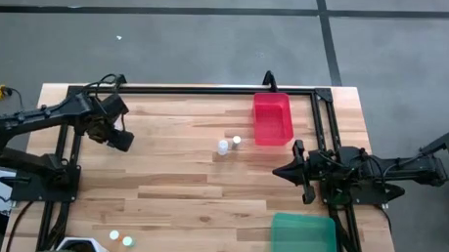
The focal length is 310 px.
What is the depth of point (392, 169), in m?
0.856
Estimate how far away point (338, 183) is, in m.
0.921
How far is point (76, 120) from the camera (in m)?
0.789
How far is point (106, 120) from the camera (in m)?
0.921
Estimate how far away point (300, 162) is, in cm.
87.1
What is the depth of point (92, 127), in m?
0.861
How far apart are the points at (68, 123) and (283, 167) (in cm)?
58.6
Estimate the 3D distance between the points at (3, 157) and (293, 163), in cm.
74.4
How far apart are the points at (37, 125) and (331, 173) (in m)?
0.762
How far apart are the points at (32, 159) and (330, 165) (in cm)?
81.4
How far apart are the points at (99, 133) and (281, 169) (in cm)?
53.0
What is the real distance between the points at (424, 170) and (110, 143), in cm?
90.8
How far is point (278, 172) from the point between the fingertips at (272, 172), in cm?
1.7
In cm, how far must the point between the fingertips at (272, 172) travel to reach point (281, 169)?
2.6
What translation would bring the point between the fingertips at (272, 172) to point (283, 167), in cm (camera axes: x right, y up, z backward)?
2.9, 1.4, 0.5
